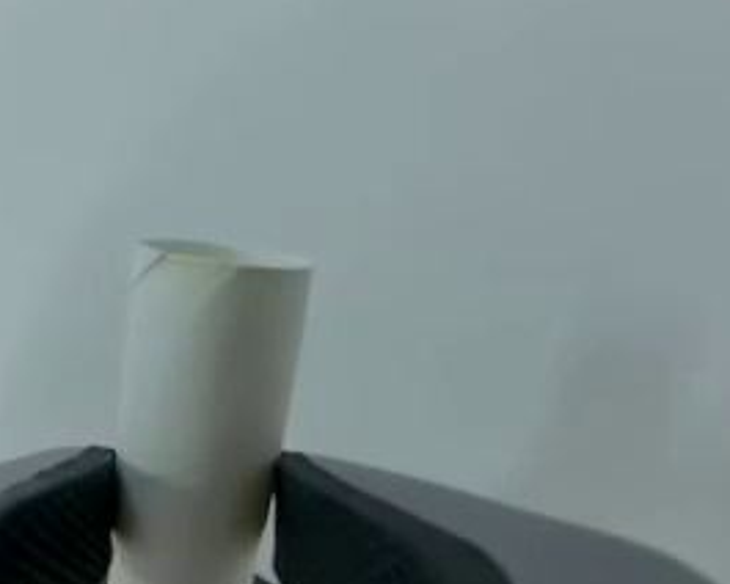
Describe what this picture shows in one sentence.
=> A gripper with two dark fingers holds a whitish hollow tube upright in front of a plain, pale grey background.
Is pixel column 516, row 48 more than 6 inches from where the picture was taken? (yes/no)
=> Yes.
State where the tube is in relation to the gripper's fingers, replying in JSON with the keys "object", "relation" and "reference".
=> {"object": "tube", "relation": "between", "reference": "gripper fingers"}
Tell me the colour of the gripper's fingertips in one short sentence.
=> The gripper's fingertips are black.
